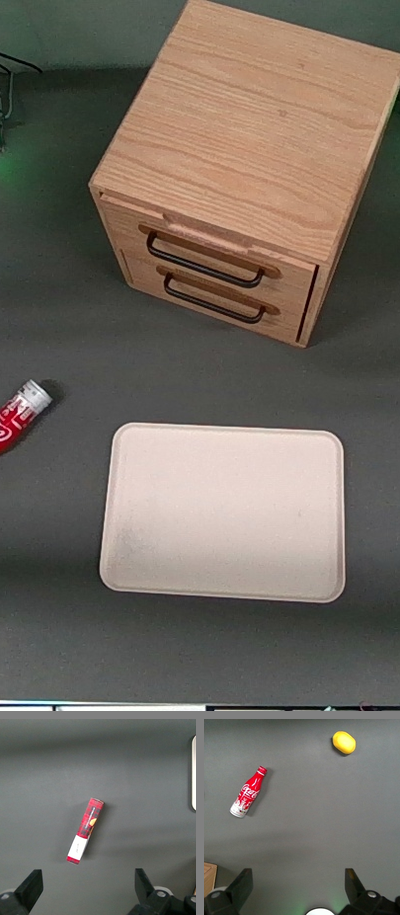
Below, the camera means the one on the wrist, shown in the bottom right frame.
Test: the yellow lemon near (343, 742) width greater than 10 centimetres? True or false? false
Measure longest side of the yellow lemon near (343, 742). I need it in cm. It measures roughly 8.3 centimetres.
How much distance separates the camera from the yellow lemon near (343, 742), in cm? Approximately 49.4 centimetres.
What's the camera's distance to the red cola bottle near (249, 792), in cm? It's roughly 52.7 centimetres from the lens.
